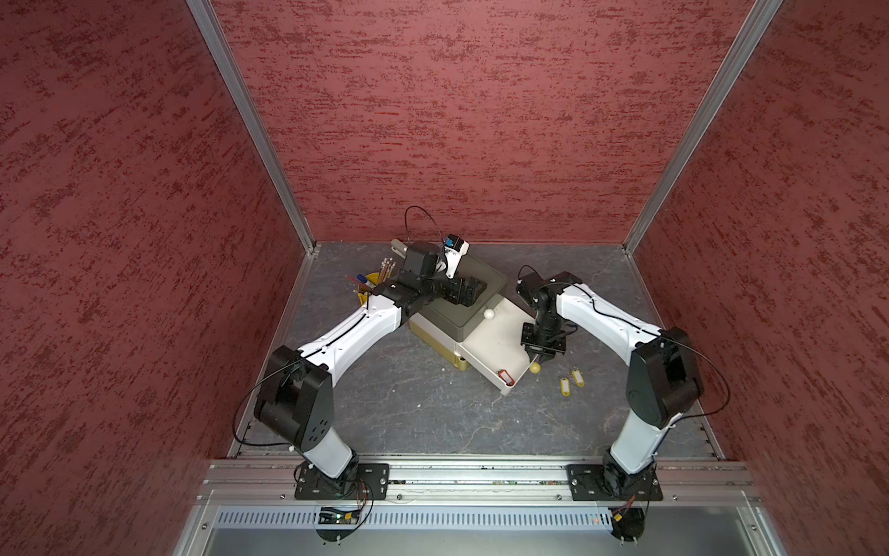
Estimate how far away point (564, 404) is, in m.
0.871
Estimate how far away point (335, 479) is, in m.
0.633
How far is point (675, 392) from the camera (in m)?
0.491
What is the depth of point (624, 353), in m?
0.521
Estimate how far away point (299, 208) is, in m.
1.135
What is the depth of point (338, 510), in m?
0.746
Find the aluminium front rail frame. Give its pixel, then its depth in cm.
(704, 484), 77.5 cm
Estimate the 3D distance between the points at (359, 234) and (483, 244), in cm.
46.2
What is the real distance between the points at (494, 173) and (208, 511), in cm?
109.9
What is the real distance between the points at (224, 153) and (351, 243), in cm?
49.3
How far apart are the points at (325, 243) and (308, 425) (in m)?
0.910
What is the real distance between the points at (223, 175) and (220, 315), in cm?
33.7
